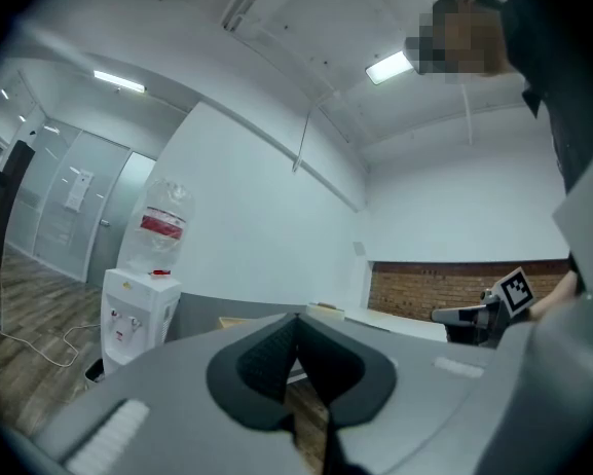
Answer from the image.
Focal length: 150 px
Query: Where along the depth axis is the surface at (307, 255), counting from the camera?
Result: 1.41 meters
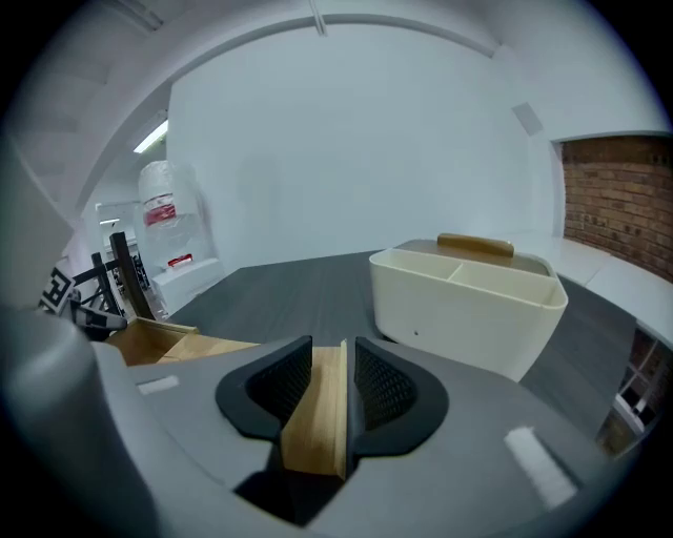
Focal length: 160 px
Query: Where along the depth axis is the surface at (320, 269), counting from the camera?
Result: 0.56 meters
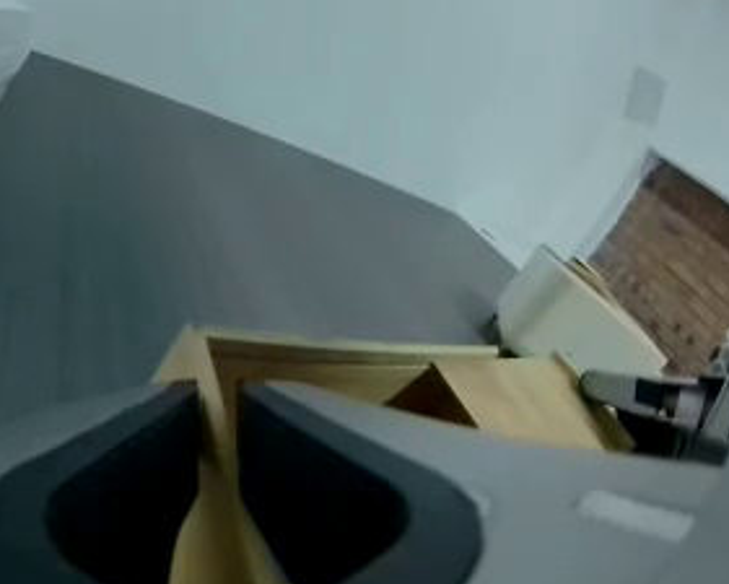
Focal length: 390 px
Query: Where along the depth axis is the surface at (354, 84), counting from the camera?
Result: 0.70 meters
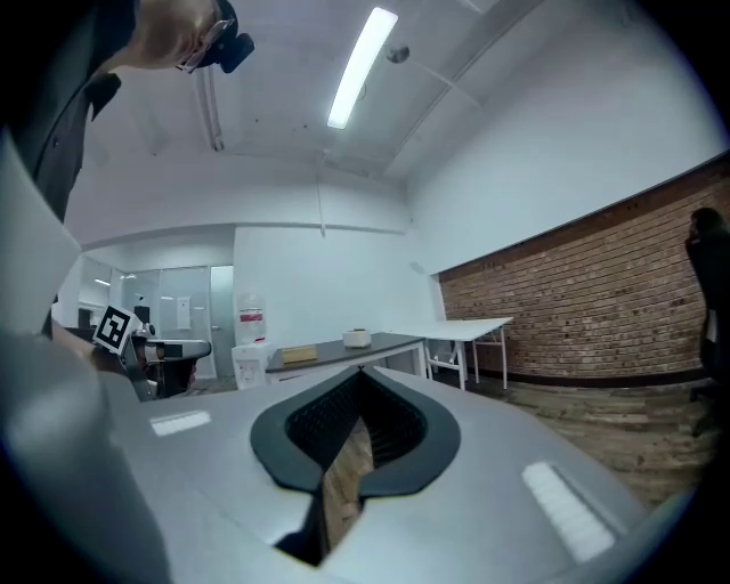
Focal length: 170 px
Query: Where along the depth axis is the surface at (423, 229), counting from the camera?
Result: 2.22 meters
